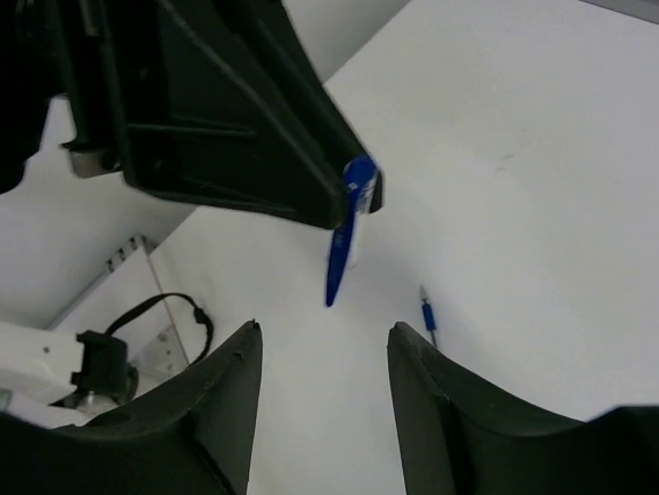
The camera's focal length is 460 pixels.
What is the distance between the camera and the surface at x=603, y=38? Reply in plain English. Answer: Depth: 53.5 centimetres.
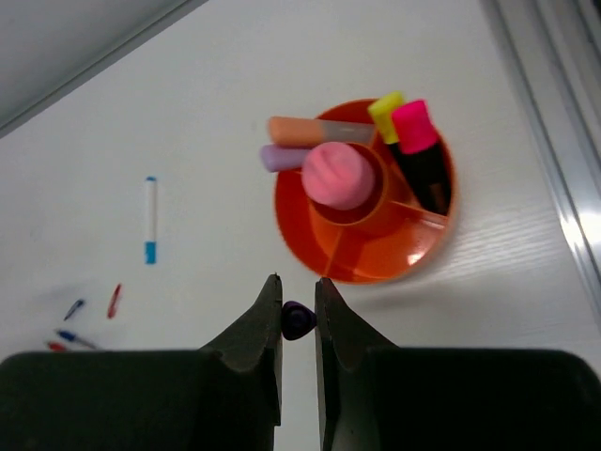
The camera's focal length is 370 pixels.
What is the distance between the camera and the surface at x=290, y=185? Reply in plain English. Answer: Depth: 33.6 centimetres.
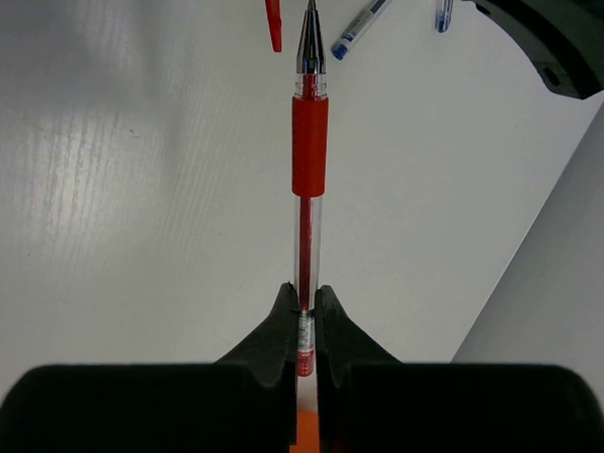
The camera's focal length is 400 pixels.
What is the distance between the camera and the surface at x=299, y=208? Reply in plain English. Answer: Depth: 12.4 centimetres.
